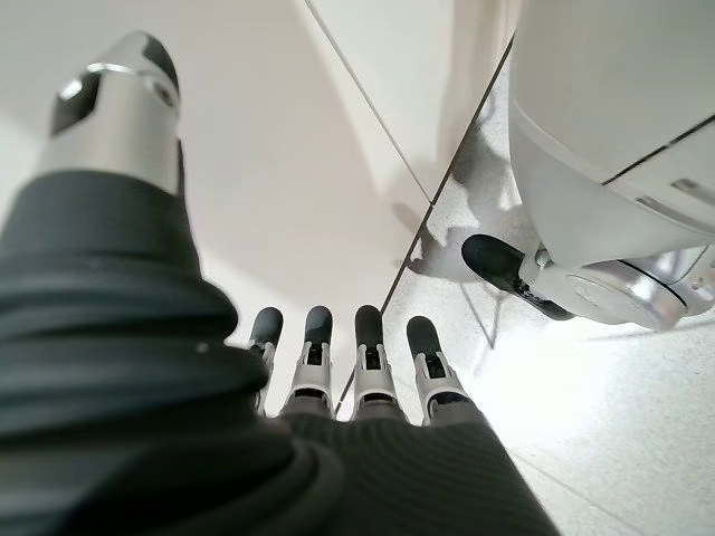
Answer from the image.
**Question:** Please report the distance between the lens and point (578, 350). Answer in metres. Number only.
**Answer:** 0.559

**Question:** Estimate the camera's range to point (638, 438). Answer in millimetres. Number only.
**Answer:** 517

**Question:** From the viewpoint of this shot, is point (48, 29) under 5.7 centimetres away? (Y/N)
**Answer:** N

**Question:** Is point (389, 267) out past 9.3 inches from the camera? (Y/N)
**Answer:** Y

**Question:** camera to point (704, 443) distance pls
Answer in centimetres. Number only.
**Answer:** 48.8

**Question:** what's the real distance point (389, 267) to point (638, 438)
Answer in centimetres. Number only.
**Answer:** 42.6

